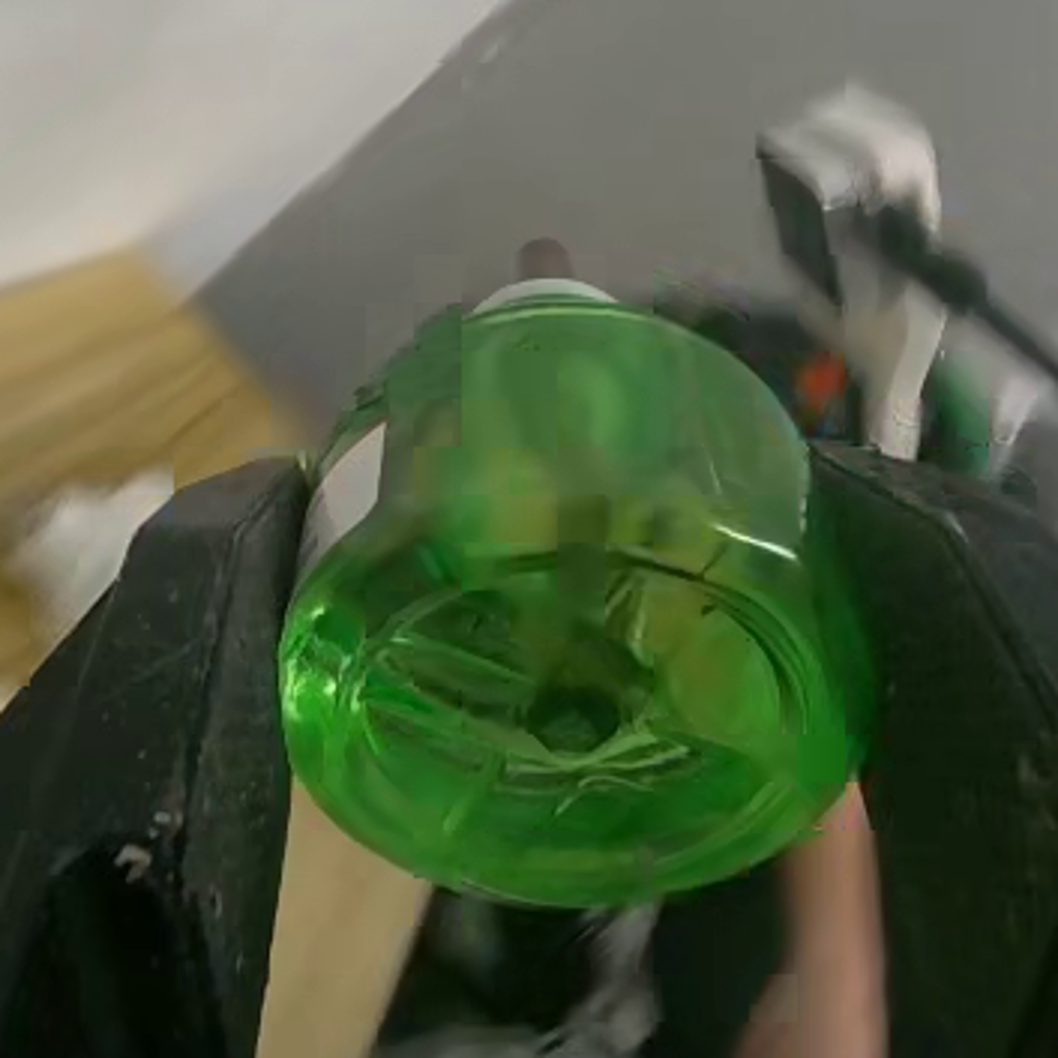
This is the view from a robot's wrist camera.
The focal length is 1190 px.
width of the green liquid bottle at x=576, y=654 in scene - 4.1cm
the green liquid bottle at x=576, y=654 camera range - 8.3cm
